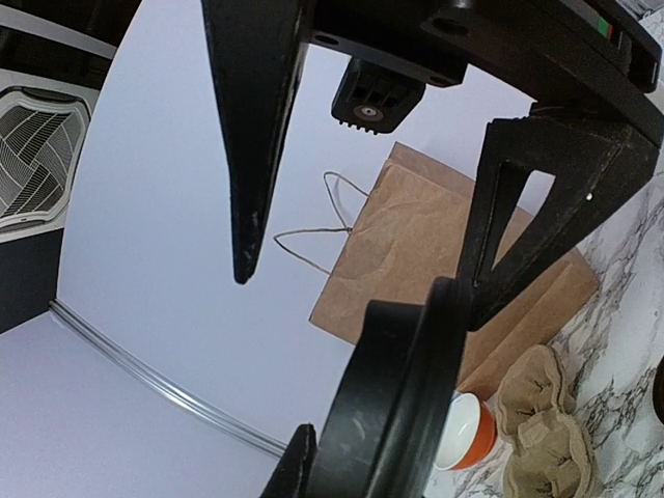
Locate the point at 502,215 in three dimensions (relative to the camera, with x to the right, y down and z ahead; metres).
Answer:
(0.058, -0.014, 0.114)

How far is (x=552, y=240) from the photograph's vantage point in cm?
8.2

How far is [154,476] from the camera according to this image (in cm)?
49.5

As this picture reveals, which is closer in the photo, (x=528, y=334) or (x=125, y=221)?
(x=528, y=334)

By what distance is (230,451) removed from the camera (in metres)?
0.651

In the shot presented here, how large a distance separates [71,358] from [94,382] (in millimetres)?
91

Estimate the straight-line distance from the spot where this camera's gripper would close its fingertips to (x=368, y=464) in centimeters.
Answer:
4.8

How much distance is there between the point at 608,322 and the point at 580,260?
0.329 ft

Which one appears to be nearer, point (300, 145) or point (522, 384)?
point (522, 384)

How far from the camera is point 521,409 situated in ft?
1.162

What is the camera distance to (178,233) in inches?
24.99

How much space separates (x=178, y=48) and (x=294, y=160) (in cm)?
34.3

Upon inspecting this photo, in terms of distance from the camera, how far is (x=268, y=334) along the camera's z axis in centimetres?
65.2

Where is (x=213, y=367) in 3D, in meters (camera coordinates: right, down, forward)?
(-0.267, 0.238, 0.689)

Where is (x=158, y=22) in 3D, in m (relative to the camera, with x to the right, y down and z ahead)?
(-0.373, -0.483, 0.547)

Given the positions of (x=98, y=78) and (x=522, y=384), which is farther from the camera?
(x=98, y=78)

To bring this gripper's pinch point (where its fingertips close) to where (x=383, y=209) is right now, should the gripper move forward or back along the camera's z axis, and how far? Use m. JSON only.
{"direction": "forward", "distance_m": 0.286}

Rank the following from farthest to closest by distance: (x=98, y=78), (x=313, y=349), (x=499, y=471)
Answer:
(x=98, y=78), (x=313, y=349), (x=499, y=471)

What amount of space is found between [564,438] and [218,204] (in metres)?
0.624

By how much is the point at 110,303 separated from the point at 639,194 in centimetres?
100.4

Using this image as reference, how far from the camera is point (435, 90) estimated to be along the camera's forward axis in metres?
0.521

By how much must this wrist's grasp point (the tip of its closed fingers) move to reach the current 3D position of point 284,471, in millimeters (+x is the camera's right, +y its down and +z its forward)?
(-13, -5, -26)

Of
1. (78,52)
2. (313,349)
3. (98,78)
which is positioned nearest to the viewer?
(313,349)

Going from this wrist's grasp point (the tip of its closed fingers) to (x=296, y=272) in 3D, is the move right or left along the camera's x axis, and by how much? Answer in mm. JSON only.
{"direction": "left", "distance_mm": 76}

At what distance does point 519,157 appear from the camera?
101 millimetres

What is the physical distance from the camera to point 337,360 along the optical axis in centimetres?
64.3
